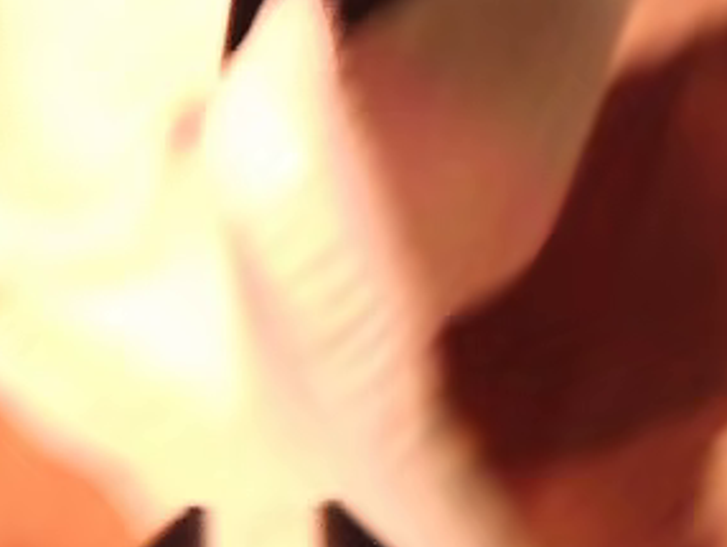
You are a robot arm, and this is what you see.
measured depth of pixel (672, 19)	0.307 m.
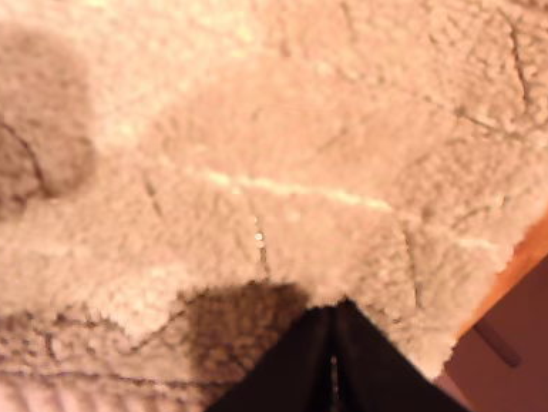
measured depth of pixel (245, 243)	0.117 m.
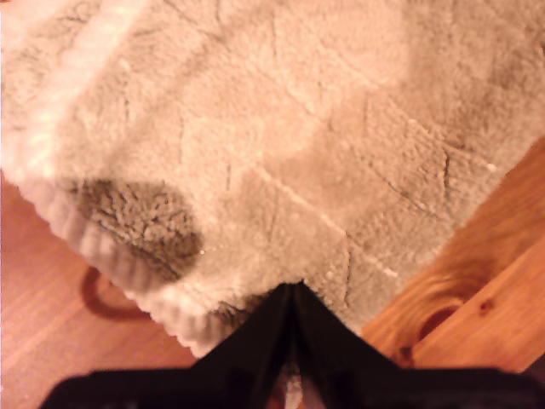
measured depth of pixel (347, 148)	0.119 m.
